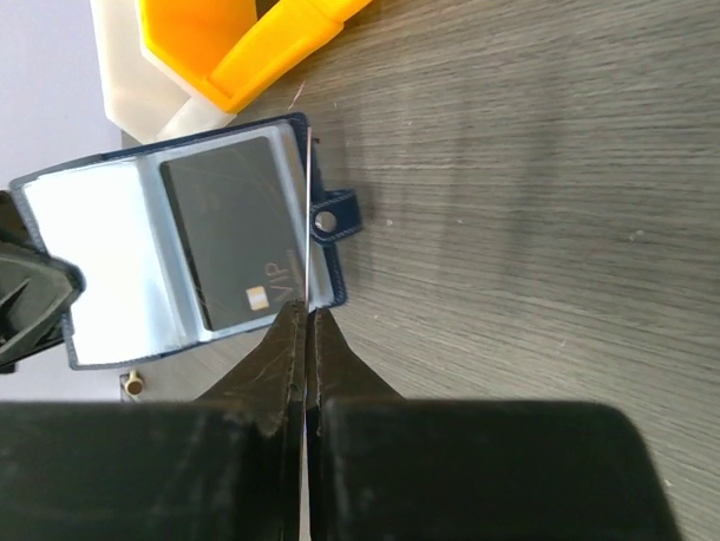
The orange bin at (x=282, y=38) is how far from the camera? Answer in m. Around 0.258 m.
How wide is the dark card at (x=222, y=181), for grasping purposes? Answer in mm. Somewhere near 54 mm.
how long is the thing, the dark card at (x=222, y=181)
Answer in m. Best guess, 0.083 m.
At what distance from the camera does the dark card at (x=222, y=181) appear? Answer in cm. It's about 24.0 cm away.
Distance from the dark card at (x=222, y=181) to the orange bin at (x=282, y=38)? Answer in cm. Somewhere around 8.2 cm.
